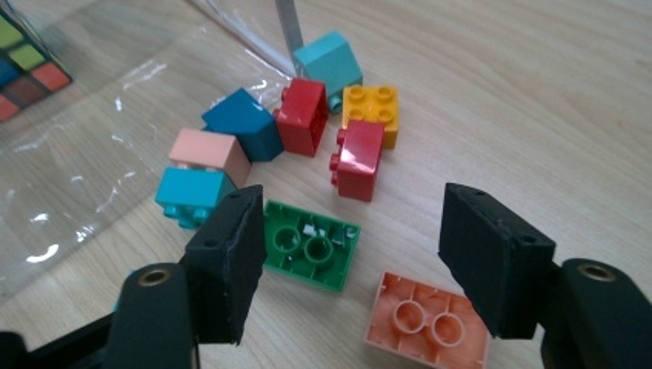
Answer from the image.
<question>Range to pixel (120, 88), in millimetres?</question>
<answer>237 millimetres</answer>
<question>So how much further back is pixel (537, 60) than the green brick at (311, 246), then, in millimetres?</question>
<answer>67 millimetres</answer>
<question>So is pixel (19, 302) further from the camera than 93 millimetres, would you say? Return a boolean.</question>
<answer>true</answer>
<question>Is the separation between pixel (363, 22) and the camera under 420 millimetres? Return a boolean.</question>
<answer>true</answer>
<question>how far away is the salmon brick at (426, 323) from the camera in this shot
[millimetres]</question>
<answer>141 millimetres</answer>
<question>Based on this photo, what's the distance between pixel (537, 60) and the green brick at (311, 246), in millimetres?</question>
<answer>198 millimetres</answer>
